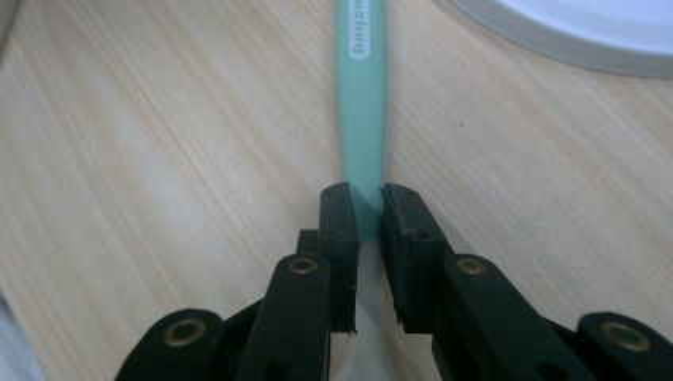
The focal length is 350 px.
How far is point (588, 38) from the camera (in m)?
0.111
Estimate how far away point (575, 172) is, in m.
0.115
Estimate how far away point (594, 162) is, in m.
0.115
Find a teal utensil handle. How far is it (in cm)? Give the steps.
Pixel: (365, 124)
Opposite edges: (340, 120), (384, 120)
Apparent size = 384 - 340 = 44 px
Actual size ≈ 1.2 cm
Distance = focal length · actual size / apparent size = 350 · 1.2 / 44 = 9.5 cm
